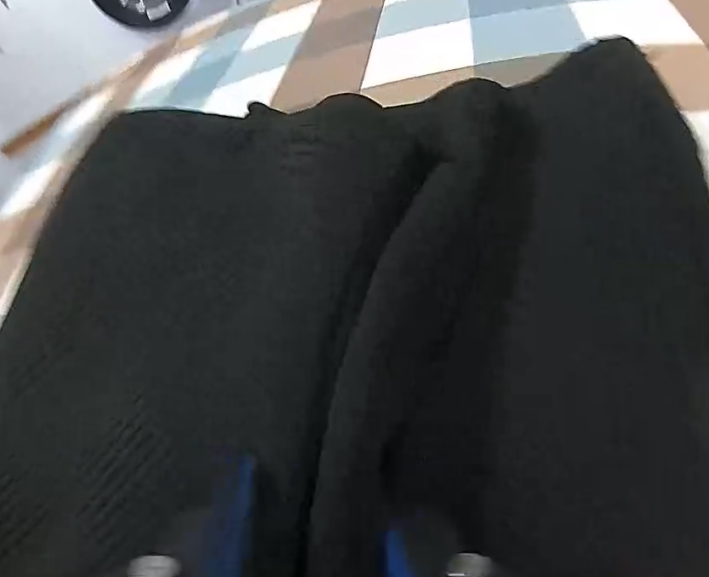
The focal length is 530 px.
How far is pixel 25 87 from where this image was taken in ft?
7.336

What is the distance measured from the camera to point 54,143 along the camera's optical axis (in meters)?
0.493

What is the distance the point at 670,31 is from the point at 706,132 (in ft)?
0.315

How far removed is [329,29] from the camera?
372 millimetres

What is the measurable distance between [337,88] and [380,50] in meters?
0.046

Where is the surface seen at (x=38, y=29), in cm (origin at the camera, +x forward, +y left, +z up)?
(195.5, 144.7, 128.4)

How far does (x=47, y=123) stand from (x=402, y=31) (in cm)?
281.4

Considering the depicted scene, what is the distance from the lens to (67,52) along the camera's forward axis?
206.7cm

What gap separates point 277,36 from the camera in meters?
0.407

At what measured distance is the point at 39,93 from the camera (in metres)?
2.272

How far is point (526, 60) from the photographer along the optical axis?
0.823 feet

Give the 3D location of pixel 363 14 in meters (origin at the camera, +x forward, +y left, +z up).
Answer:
(0.368, -0.011, 0.212)

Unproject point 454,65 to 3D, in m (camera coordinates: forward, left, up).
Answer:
(0.271, -0.057, 0.124)

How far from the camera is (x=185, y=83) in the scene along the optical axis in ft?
1.370

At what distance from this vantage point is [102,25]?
1.943m
